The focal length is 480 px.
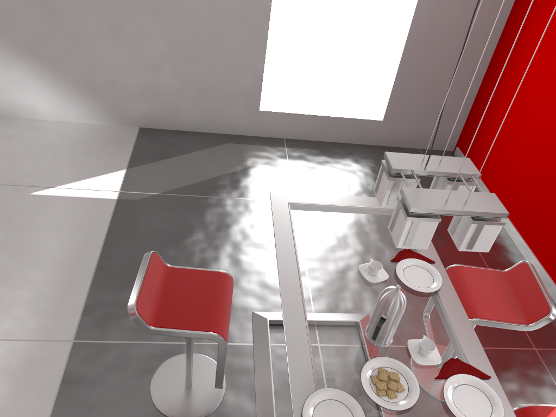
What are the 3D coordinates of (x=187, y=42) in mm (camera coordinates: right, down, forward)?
(-825, -1519, 4395)

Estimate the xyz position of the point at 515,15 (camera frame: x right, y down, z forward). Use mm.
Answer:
(2149, -1750, 4367)

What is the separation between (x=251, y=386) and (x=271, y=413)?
219 mm

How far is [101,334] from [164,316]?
3.18 ft

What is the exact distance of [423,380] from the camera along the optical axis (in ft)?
5.81

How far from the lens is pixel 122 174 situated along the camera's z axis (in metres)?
4.23

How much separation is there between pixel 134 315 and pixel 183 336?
0.24m

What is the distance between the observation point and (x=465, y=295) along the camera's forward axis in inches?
99.7

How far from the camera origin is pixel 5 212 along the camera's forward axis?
12.0ft

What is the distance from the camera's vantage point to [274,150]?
16.0 ft

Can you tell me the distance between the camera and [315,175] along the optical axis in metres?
4.61

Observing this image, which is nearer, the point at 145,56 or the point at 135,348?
the point at 135,348

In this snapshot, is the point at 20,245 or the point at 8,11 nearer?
the point at 20,245

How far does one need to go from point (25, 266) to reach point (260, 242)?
1.65 metres

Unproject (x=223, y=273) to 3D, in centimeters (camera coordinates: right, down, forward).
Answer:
(-27, 33, 243)

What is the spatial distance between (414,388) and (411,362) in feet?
0.39

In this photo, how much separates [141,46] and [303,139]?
184 cm

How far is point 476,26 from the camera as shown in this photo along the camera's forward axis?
450 centimetres

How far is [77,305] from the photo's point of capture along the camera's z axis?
3.06 metres

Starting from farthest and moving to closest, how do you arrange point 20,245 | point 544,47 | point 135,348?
point 544,47, point 20,245, point 135,348

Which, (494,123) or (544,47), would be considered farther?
(494,123)

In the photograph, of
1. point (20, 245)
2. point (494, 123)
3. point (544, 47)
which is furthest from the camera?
point (494, 123)

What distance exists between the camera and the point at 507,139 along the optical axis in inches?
172
